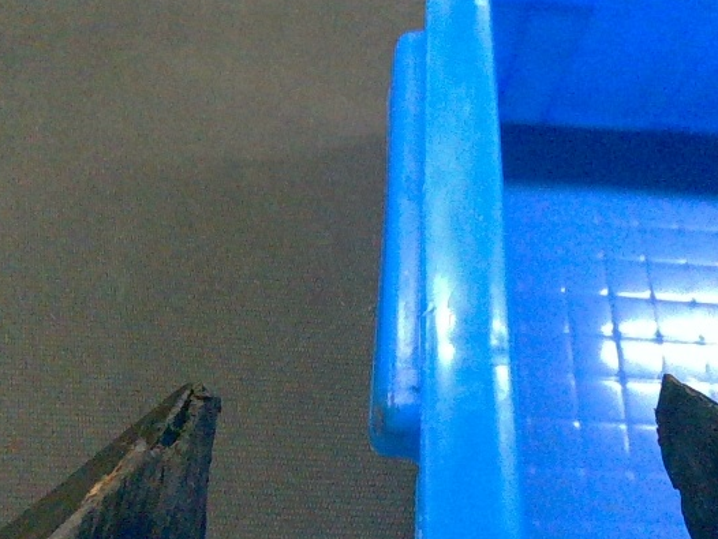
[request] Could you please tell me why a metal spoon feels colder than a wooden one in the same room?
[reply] Metal conducts heat away from your hand faster than wood does, so it feels colder even at the same temperature.
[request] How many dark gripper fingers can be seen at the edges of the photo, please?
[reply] Two gripper fingers.
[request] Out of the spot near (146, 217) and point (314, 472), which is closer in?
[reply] point (314, 472)
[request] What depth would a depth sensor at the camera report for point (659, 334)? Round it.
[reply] 26cm
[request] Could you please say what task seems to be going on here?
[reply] The gripper seems to be positioned over the side wall of a container, perhaps to grasp it, though the exact task isn't clear.
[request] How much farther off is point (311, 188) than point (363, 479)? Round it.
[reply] 8cm
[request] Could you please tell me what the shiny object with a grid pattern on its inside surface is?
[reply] It is a blue plastic bin or tray.
